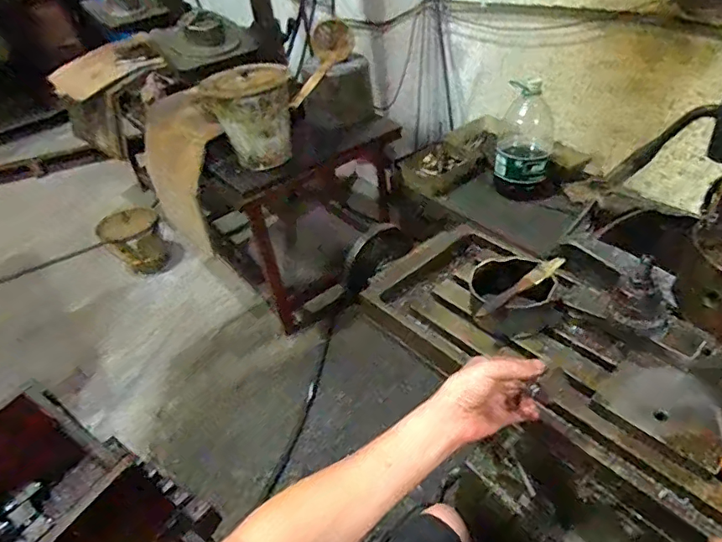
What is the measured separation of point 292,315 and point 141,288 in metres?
0.743

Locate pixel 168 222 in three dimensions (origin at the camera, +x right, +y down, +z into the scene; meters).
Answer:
(-0.895, -0.223, 2.333)

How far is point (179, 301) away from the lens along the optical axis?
204.2 centimetres

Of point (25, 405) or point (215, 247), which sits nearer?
point (25, 405)

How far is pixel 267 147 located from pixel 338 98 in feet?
1.036

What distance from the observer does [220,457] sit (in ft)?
5.619

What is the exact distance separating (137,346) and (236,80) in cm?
108.8

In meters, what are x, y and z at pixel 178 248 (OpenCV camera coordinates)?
(-0.862, -0.104, 2.371)

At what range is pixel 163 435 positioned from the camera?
1718 millimetres

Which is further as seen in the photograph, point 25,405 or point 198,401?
point 198,401

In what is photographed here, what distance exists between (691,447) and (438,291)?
0.357 metres

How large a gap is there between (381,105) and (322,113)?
0.756 m

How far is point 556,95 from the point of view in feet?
5.854

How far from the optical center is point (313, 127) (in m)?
1.639

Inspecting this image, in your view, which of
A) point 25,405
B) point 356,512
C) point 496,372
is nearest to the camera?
point 356,512

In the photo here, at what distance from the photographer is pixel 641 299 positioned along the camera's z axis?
56.3 cm

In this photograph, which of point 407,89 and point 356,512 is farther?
point 407,89

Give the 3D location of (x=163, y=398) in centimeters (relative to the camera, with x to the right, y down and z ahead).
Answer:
(-69.3, 44.7, 175.9)

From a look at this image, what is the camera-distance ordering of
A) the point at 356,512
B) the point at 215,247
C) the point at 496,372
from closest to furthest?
the point at 356,512
the point at 496,372
the point at 215,247

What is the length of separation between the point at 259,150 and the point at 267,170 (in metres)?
0.093

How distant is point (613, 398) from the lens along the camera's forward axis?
0.558m

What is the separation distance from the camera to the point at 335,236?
87.84 inches

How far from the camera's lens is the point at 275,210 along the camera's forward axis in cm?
222.9
